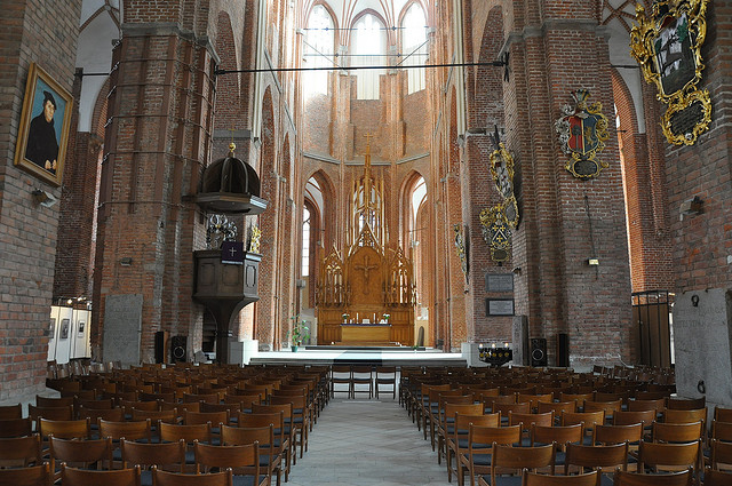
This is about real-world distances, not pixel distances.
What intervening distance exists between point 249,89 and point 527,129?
9.80 m

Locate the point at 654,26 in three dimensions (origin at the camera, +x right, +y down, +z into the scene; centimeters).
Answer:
(330, -247, 662)

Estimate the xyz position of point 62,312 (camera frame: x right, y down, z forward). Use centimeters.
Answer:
(-886, 204, 1694)

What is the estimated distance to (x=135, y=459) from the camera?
11.7 ft

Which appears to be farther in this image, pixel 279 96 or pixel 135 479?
pixel 279 96

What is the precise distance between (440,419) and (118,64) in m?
11.5

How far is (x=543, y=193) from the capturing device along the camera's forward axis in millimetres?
11688

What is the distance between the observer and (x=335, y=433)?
302 inches

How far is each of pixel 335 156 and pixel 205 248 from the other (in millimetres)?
23638

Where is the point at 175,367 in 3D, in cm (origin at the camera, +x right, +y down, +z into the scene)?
(-333, 218, 1014)

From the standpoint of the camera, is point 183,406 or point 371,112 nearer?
point 183,406

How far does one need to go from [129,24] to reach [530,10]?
8.95 m

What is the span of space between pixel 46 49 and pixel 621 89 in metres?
19.0

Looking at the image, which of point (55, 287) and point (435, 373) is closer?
point (435, 373)

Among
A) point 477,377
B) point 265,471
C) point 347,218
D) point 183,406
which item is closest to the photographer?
point 265,471

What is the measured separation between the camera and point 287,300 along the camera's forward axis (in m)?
26.9

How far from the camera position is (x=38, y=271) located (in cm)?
702

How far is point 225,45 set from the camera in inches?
698

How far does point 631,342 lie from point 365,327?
47.0 feet

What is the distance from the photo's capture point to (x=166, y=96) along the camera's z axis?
13.0 meters

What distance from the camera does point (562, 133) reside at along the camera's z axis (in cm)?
1142

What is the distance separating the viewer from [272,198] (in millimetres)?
23797

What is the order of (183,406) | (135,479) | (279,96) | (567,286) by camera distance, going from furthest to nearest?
(279,96) > (567,286) > (183,406) > (135,479)
